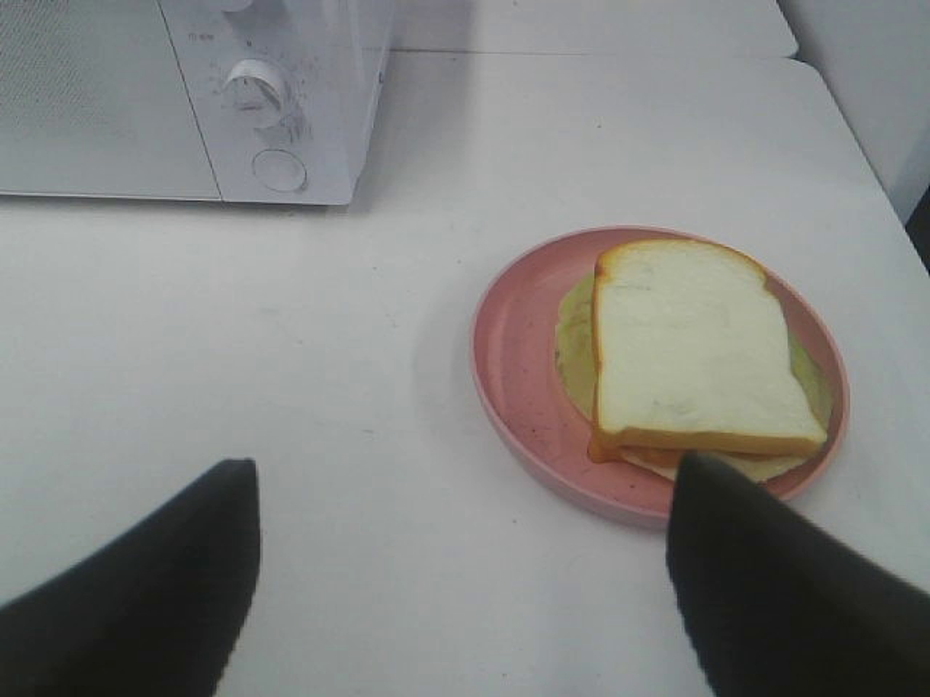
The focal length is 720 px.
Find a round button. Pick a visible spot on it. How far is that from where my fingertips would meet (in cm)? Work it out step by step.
Where the fingertips would meet: at (466, 508), depth ≈ 12.0 cm
Round button: at (279, 170), depth ≈ 49.6 cm
Forward = object depth − fingertip depth = 49.6 − 12.0 = 37.6 cm
Right of the fingertips ≈ -12.6 cm
Down from the fingertips ≈ -13.3 cm
Straight-line distance = √(forward² + right² + down²) = √(37.6² + (-12.6)² + (-13.3)²) = 41.8 cm
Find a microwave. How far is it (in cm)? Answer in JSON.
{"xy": [201, 100], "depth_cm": 45.9}
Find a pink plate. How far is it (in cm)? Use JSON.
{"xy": [534, 417], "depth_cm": 41.5}
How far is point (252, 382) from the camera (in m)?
0.436
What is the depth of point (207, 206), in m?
0.541
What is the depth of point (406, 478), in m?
0.393
